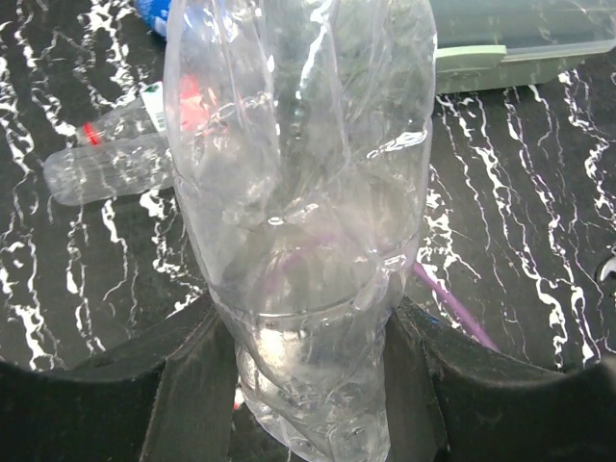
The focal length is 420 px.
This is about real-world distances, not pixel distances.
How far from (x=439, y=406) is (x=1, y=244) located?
562mm

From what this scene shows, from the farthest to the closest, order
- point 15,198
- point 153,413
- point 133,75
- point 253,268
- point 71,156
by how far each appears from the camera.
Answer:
point 133,75 → point 15,198 → point 71,156 → point 253,268 → point 153,413

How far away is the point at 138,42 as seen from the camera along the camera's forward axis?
54.3 cm

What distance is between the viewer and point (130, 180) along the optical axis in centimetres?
48.0

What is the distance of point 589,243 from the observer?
566 millimetres

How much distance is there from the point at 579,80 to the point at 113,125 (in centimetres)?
65.1

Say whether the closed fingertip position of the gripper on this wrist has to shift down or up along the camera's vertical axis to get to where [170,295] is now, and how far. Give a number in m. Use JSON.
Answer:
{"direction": "down", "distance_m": 0.057}

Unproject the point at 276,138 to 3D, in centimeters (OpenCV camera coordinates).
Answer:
(-0.6, -1.8, 8.0)

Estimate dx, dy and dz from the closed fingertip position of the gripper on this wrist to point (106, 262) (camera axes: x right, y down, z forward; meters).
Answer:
(-0.238, 0.018, 0.344)

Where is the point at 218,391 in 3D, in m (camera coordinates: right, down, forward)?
(-0.022, 0.039, 0.102)

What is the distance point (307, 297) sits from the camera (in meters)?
0.088

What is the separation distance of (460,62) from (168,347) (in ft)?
1.516

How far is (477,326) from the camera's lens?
529 millimetres

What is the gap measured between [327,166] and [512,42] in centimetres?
47.1

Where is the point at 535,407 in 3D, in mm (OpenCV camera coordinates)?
(25, 19, 44)

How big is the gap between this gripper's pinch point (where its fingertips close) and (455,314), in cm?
43.3

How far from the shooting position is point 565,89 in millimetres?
603

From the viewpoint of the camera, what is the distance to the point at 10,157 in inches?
19.73

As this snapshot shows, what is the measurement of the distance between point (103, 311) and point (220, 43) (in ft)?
1.571

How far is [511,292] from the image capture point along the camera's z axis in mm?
541

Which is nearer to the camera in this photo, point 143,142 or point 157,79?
point 143,142

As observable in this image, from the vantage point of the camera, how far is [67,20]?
21.17 inches

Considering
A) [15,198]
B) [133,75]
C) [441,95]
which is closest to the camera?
[15,198]

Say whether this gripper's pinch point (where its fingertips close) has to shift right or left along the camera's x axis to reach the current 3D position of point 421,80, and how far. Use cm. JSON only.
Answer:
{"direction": "right", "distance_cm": 2.2}

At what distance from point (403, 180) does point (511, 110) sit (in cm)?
58.9

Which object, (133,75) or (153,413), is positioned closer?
(153,413)

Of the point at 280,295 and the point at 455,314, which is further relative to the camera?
the point at 455,314
